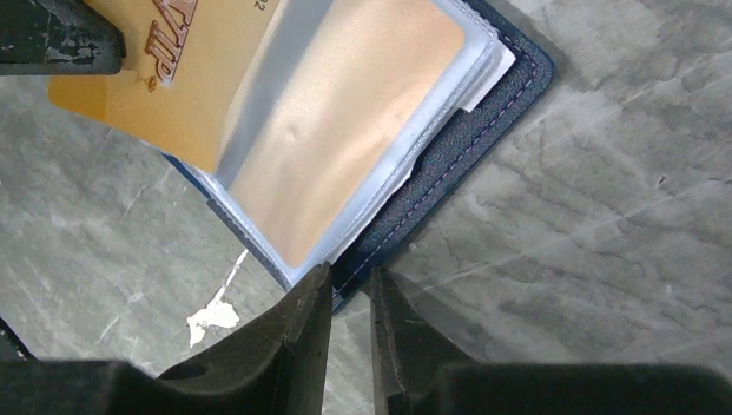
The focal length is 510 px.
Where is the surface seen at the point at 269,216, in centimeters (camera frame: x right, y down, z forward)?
(-3.0, 0.3, 16.1)

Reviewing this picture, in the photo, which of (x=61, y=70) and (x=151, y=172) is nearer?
(x=61, y=70)

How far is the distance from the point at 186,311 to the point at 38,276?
0.099 m

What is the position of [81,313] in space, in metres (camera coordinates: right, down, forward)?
(-0.132, 0.049, 0.235)

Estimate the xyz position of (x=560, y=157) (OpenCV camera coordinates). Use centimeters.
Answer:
(4.6, -1.2, 12.1)

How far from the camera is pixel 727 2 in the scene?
0.099m

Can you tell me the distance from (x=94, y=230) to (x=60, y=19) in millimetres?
107

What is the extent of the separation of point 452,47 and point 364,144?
34 millimetres

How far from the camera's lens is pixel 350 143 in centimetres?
14.0

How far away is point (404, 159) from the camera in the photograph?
13.5 cm

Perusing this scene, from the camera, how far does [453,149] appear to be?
5.12 inches

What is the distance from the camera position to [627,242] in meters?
0.118

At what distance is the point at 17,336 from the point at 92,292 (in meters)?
0.086

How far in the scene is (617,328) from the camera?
0.124 m

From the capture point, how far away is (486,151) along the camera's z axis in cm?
12.7

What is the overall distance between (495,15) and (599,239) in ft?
0.190

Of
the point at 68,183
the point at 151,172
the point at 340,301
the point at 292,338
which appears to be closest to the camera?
the point at 292,338

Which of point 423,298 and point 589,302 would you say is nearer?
point 589,302

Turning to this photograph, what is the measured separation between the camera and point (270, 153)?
0.503ft

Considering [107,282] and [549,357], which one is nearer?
[549,357]

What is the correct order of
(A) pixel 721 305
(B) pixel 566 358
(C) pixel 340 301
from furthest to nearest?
(C) pixel 340 301 → (B) pixel 566 358 → (A) pixel 721 305

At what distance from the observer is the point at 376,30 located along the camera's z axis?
0.129 metres
